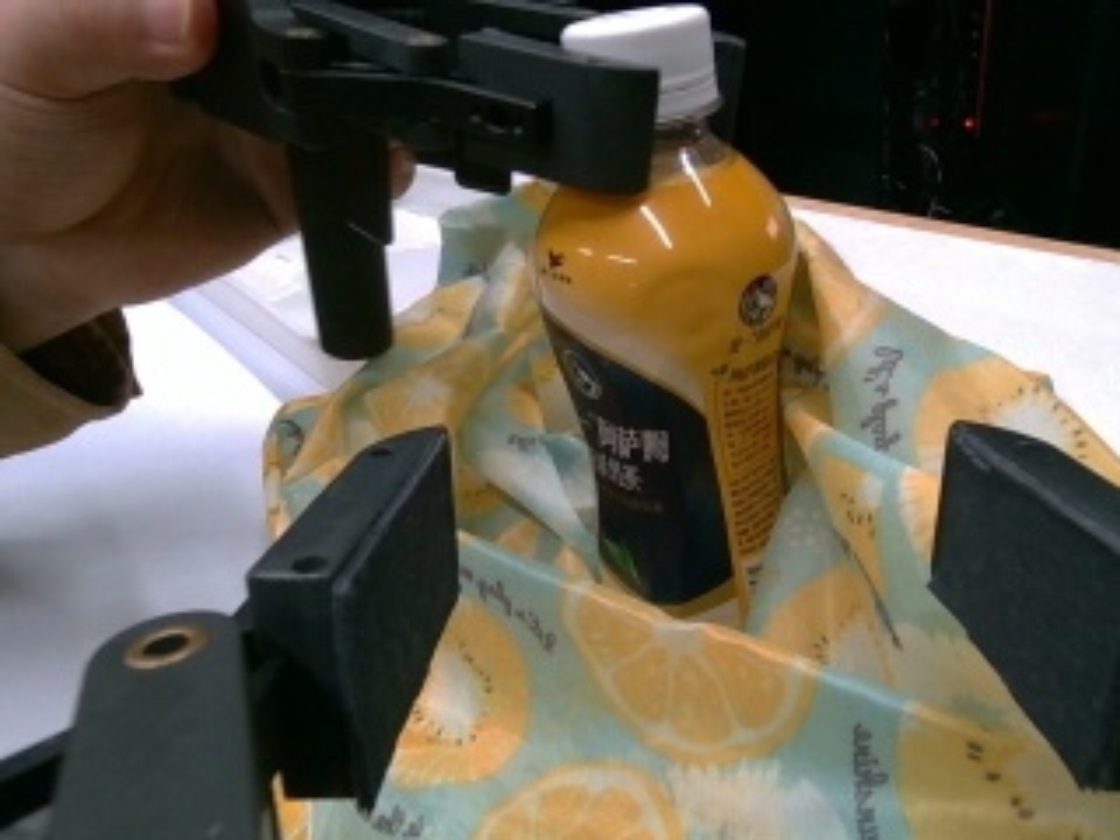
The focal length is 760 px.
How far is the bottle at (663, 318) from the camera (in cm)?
16.7
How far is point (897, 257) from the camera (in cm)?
44.8
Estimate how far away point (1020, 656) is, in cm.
8.2
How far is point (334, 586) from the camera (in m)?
0.065
